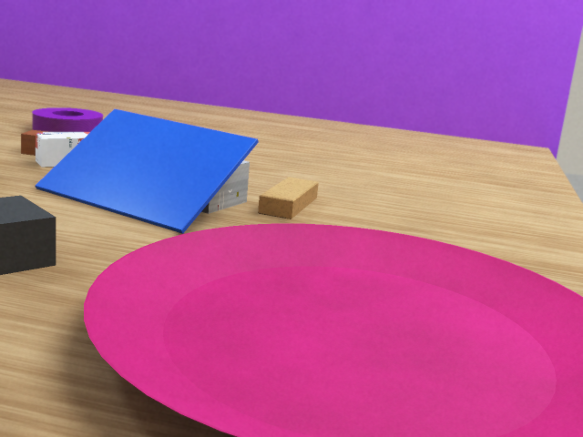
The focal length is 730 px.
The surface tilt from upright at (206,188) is 57 deg.
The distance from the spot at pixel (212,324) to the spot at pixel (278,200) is 0.204 m.
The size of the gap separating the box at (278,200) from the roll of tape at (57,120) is 0.258 m.
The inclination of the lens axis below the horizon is 17 deg.
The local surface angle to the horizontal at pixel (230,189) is 90 deg.
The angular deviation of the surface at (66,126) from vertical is 0 deg.
